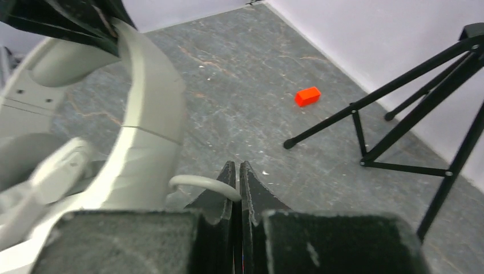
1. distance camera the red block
Approximately 0.549 m.
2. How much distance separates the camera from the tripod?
Roughly 0.297 m from the viewpoint.
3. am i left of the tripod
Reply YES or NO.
YES
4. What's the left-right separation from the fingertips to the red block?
0.148 m right, more or less.
